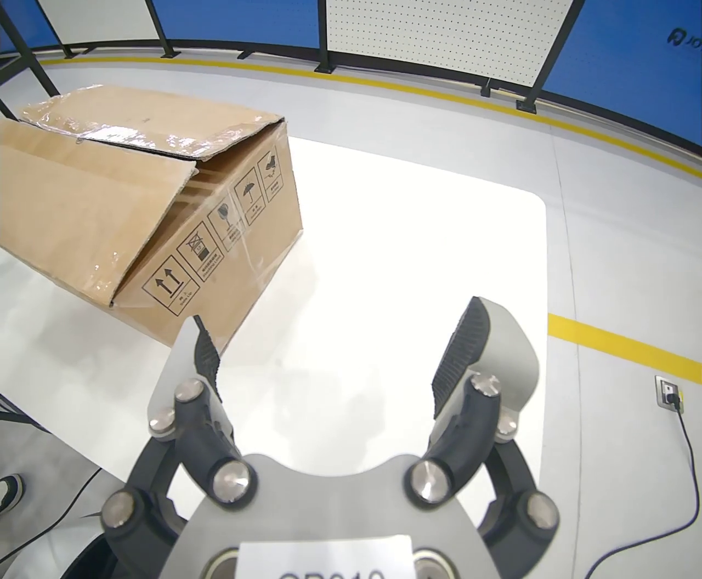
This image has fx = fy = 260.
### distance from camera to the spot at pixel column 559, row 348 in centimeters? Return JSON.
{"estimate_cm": 98.5}

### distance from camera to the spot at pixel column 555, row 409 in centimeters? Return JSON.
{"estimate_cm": 88.5}

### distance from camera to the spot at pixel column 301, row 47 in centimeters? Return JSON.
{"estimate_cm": 191.4}

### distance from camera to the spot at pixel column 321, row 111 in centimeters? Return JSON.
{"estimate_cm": 171.2}

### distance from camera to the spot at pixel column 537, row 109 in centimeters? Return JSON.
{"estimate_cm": 175.7}

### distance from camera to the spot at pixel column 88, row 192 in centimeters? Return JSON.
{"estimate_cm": 21.1}

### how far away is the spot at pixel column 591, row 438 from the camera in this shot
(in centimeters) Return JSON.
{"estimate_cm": 82.9}

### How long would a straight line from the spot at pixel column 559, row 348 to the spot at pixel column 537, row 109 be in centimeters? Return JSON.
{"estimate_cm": 178.8}

